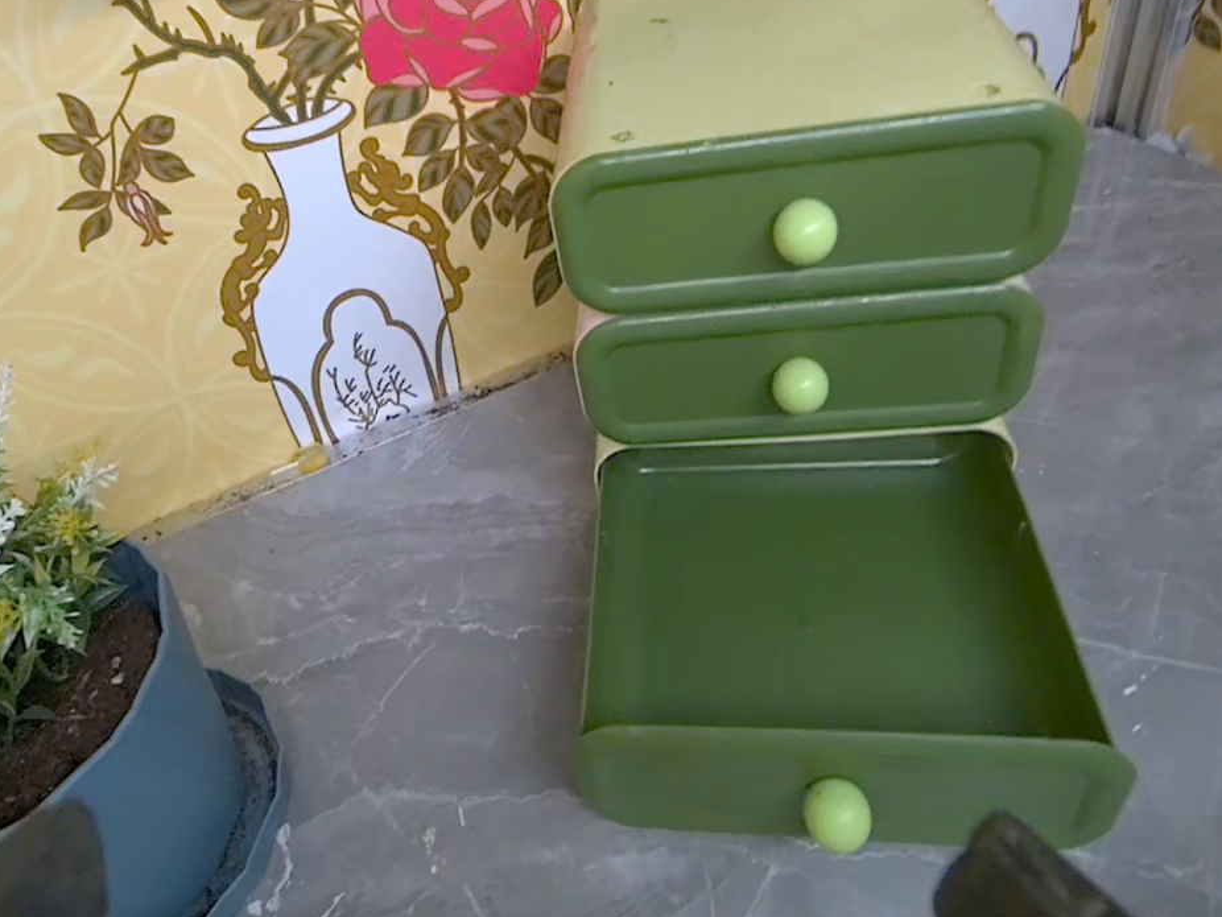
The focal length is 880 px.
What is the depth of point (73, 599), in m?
0.319
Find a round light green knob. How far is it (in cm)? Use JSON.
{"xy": [803, 231], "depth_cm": 33.6}
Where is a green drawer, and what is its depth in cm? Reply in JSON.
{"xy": [925, 358], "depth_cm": 36.2}
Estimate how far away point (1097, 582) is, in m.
0.422
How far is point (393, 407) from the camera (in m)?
0.636
